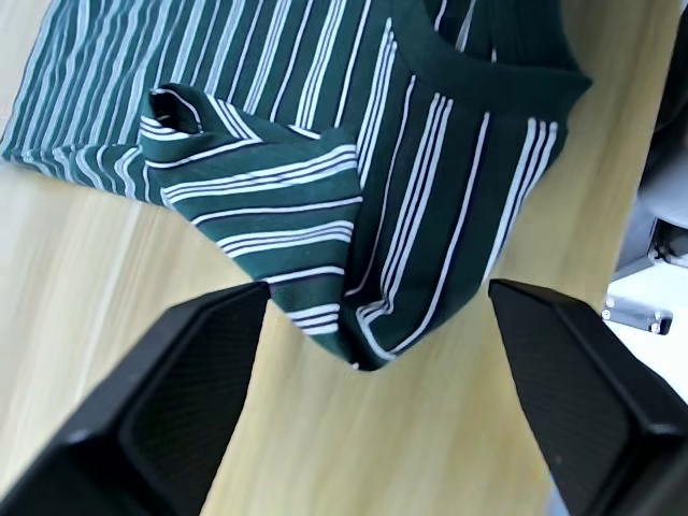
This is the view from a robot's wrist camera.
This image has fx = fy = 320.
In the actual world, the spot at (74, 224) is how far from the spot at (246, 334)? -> Approx. 22.9 centimetres.
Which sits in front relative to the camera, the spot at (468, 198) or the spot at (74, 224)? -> The spot at (468, 198).
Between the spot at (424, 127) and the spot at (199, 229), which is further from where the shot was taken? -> The spot at (199, 229).
